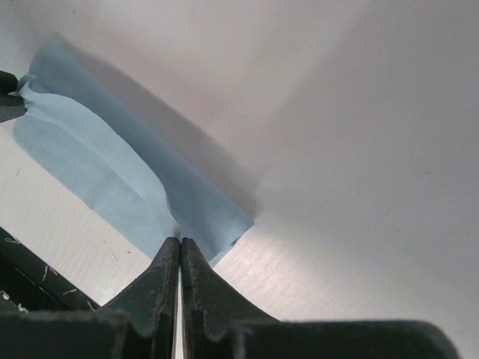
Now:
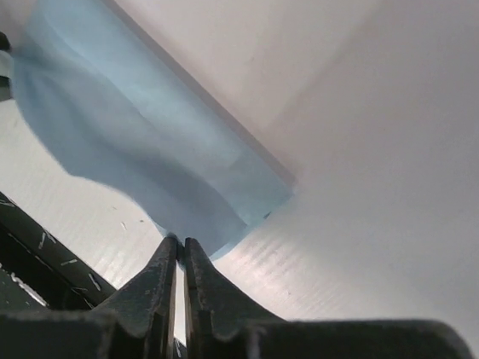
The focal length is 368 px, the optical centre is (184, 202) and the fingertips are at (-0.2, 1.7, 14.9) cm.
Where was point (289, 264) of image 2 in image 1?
[257, 285]
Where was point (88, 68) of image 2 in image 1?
[84, 108]
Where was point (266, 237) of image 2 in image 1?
[235, 262]
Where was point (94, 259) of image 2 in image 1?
[90, 288]
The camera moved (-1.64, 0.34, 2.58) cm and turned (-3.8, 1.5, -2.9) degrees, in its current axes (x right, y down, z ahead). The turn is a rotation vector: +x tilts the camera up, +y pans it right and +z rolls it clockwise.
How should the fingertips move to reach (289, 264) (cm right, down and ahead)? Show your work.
Same point in image 1: (257, 285)
Lens distortion: small
Corrected for the turn = (257, 285) rotated by (3.8, -1.5, 2.9) degrees = (243, 263)
Shift in x = 243 − 289 = -46 px
Pixels from centre = 243 − 184 = 59 px
Depth = (focal length × move right − pixels from centre × move ahead) / shift = (368 × (-1.64) − 59 × 2.58) / (-46) = (-603.52 − 152.22) / (-46) = -755.74 / (-46) = 16.4 cm
Right of the camera = (x − centre x) × depth / focal length = (289 − 184) × 16.4 / 368 = 4.7 cm
Down from the camera = (y − centre y) × depth / focal length = (264 − 202) × 16.4 / 368 = 2.8 cm
Offset = (right, down, depth) − fingertips = (4.7, 2.8, 16.4) − (-0.2, 1.7, 14.9) = (4.9, 1.1, 1.5) cm
If I closed now, would that point be between the fingertips? maybe
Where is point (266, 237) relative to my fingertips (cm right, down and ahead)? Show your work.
Same point in image 1: (235, 262)
Lens distortion: small
Corrected for the turn = (235, 262) rotated by (3.8, -1.5, 2.9) degrees = (222, 239)
Shift in x = 222 − 266 = -44 px
Pixels from centre = 222 − 184 = 38 px
Depth = (focal length × move right − pixels from centre × move ahead) / shift = (368 × (-1.64) − 38 × 2.58) / (-44) = (-603.52 − 98.04) / (-44) = -701.56 / (-44) = 15.9 cm
Right of the camera = (x − centre x) × depth / focal length = (266 − 184) × 15.9 / 368 = 3.5 cm
Down from the camera = (y − centre y) × depth / focal length = (237 − 202) × 15.9 / 368 = 1.5 cm
Offset = (right, down, depth) − fingertips = (3.5, 1.5, 15.9) − (-0.2, 1.7, 14.9) = (3.7, -0.2, 1.0) cm
If I closed now, would that point be between the fingertips? maybe
